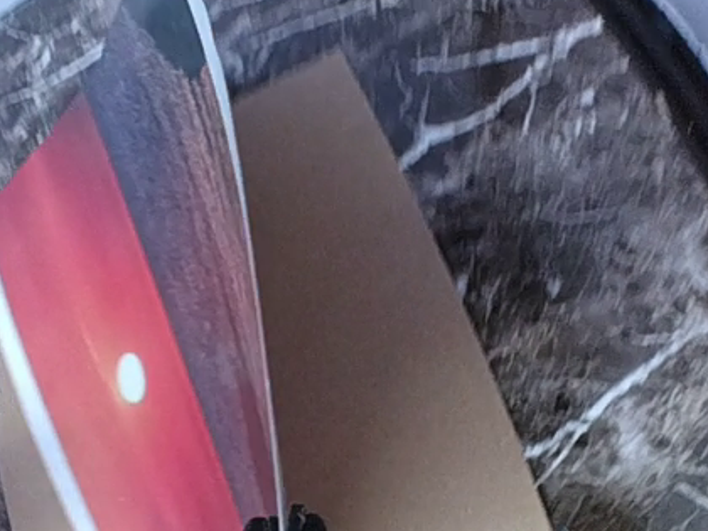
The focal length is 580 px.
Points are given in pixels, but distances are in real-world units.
**Question:** Calculate the distance from pixel 636,423 to pixel 327,484.
**Answer:** around 14.9 centimetres

**Question:** does pixel 525,34 sit closer to the lens than pixel 327,484 does
Write 1 for yes and 0 for no.
**Answer:** 0

**Question:** Could you tell me how far apart pixel 34,349 and pixel 508,471 really are?
**Answer:** around 28.7 centimetres

**Question:** Can you measure pixel 525,34 to pixel 484,400?
**Answer:** around 20.3 centimetres

**Question:** Need to know if pixel 34,349 is further from the camera than pixel 484,400. Write 1 for yes and 0 for no.
**Answer:** 1

**Question:** Guess how far pixel 636,423 is from the lens.
**Answer:** around 24.2 centimetres

**Question:** depth from camera for pixel 450,508
**Answer:** around 24.9 centimetres

